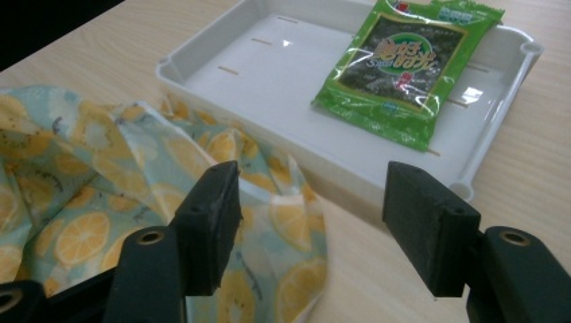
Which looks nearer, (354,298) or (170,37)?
(354,298)

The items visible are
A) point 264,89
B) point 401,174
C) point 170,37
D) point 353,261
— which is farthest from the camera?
point 170,37

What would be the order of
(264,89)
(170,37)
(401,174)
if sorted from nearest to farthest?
(401,174) < (264,89) < (170,37)

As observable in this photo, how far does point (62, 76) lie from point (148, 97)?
0.173m

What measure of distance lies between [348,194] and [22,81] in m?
0.497

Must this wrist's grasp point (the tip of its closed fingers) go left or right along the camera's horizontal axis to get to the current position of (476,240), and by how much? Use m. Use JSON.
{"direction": "right", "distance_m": 0.037}

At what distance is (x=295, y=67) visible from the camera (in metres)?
0.340

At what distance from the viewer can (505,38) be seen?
0.266 m

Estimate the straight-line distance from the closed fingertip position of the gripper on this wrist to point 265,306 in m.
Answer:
0.106

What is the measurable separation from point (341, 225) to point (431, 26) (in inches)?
8.14

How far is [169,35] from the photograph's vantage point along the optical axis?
1.421ft

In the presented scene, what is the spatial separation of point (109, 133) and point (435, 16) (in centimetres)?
29.7

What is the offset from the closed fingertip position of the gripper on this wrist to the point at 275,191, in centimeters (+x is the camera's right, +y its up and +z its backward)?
(-1.6, -1.8, -11.9)

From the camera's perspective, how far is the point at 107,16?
0.506 m

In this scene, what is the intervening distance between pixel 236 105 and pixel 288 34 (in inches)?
5.27

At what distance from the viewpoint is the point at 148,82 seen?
0.373 meters

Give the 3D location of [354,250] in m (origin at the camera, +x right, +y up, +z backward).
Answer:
(0.051, -0.066, -0.214)

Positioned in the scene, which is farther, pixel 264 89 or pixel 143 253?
pixel 264 89

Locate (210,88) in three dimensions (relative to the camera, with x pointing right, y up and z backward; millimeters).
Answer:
(-87, 86, -343)

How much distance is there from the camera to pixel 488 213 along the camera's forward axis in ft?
0.699

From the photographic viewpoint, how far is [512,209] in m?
0.212

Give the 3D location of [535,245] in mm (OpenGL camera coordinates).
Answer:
(53, -18, -62)

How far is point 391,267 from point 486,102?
18.1 centimetres

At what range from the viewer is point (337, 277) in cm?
20.5

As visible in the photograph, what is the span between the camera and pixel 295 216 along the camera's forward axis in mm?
193

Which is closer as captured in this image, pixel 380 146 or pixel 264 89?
pixel 380 146

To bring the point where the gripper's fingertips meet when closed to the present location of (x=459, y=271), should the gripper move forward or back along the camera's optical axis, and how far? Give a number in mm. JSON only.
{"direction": "back", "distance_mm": 41}
